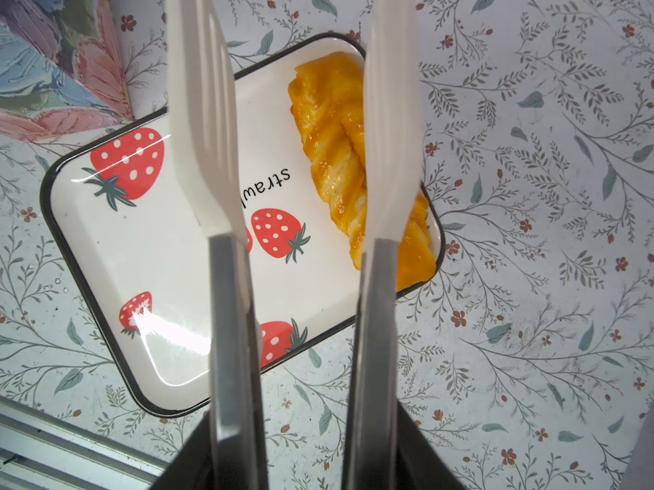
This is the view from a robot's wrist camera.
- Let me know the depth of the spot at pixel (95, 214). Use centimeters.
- The spot at pixel (95, 214) sits about 26.0cm away.
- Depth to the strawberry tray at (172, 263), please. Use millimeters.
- That's 273mm.
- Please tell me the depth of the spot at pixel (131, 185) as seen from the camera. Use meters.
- I'd say 0.265m.
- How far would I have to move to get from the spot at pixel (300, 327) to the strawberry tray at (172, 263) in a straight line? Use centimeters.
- Around 14.7cm.
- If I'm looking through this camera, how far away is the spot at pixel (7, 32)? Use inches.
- Approximately 5.7in.
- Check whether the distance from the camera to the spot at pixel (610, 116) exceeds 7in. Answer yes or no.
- yes
